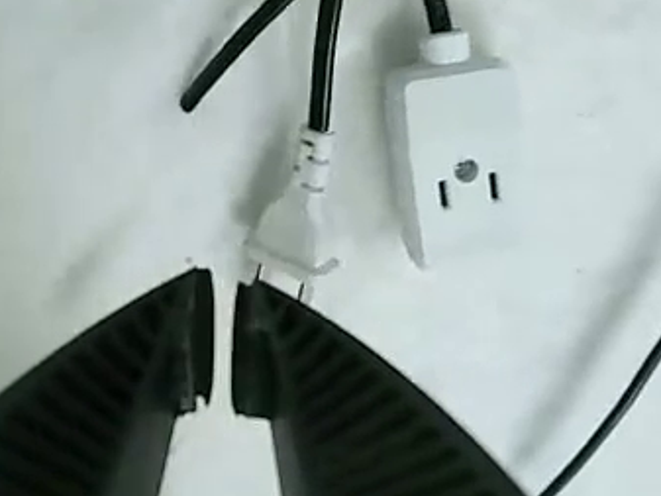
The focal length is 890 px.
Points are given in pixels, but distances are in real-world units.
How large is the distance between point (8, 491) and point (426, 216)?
138mm

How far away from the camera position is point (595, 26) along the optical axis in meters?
0.221

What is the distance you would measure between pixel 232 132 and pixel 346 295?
56 millimetres

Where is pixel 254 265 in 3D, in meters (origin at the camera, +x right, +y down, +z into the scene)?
(-0.021, 0.005, 0.241)

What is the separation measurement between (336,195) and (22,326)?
0.309 feet

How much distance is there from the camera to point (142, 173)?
22.7 cm

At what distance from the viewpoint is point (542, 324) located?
0.255 m

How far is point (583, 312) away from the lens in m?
0.254

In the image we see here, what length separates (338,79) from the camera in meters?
0.222

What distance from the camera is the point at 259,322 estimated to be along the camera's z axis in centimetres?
12.8

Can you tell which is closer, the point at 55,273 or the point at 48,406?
the point at 48,406

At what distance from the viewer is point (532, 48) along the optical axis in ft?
0.727

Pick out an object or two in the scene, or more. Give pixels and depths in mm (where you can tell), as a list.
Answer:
- small white two-prong plug [295,220]: 233 mm
- thin black cord [318,77]
- white rectangular outlet socket block [452,181]: 210 mm

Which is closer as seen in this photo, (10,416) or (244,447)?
(10,416)

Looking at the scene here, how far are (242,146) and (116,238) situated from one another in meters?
0.042

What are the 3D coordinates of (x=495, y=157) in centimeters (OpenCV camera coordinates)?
(3.8, -2.1, 20.9)

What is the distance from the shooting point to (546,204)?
0.240 meters

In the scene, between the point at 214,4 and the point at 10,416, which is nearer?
the point at 10,416
